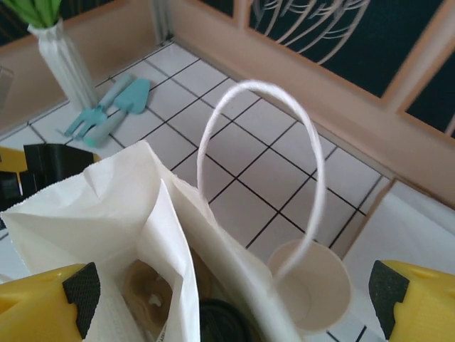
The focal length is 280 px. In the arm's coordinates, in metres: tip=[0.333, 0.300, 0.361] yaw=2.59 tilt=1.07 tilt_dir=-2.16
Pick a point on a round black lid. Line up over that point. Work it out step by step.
Round black lid: pixel (226, 324)
Spot straight below the gripper: below the image
Offset right in the image ≈ 0.006 m
Offset up in the image ≈ 0.011 m
Image right, in the arm's axes = (cos(yaw), sin(yaw)) = (cos(2.59), sin(2.59)) = (-0.852, 0.524)
Image up, in the arm's axes = (-sin(yaw), cos(yaw)) = (-0.524, -0.852)
Move = offset right × image right + offset up × image up = 0.006 × (-0.852, 0.524) + 0.011 × (-0.524, -0.852) = (-0.011, -0.006) m
New position = tip + move = (0.333, 0.300) + (-0.011, -0.006) = (0.322, 0.294) m
Length of the move = √((-0.011)² + (-0.006)²) = 0.013 m
Lined up before the move (within 0.02 m)? 0.013 < 0.02, so yes
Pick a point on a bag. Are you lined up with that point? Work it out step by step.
Bag: pixel (107, 206)
Spot straight below the gripper: below the image
Offset right in the image ≈ -0.095 m
Offset up in the image ≈ 0.086 m
Image right, in the arm's axes = (cos(yaw), sin(yaw)) = (cos(2.59), sin(2.59)) = (-0.852, 0.524)
Image up, in the arm's axes = (-sin(yaw), cos(yaw)) = (-0.524, -0.852)
Move = offset right × image right + offset up × image up = -0.095 × (-0.852, 0.524) + 0.086 × (-0.524, -0.852) = (0.036, -0.123) m
New position = tip + move = (0.333, 0.300) + (0.036, -0.123) = (0.369, 0.177) m
Length of the move = √(0.036² + (-0.123)²) = 0.128 m
Lined up (within 0.02 m)? 0.128 ≥ 0.02, so no
